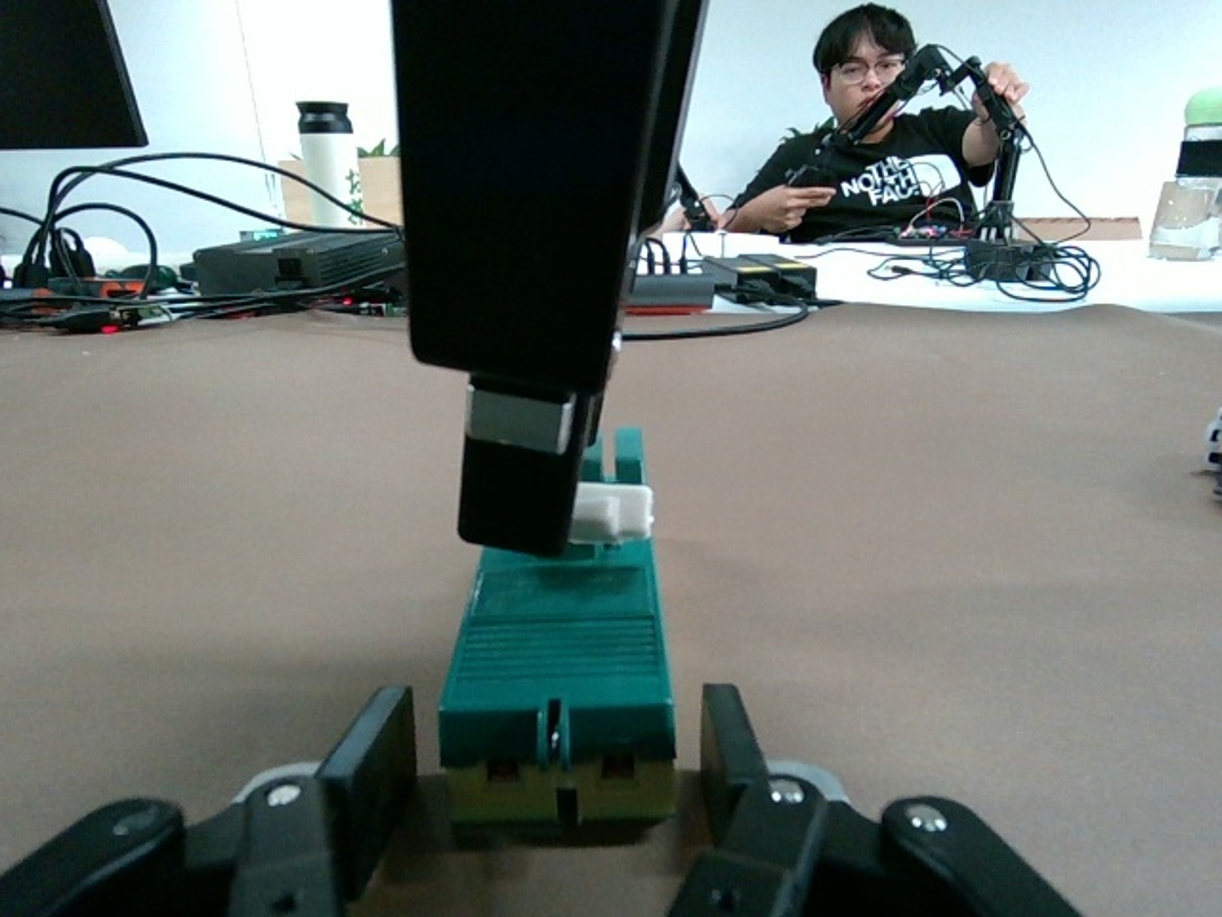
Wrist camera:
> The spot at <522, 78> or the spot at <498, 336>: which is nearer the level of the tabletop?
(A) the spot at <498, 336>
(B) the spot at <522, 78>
A
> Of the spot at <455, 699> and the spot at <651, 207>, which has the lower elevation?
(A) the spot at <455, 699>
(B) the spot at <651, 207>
A
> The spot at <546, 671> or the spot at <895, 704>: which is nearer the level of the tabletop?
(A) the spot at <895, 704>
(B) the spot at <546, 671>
A
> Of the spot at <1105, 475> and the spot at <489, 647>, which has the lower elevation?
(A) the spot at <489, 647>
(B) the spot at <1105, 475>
B
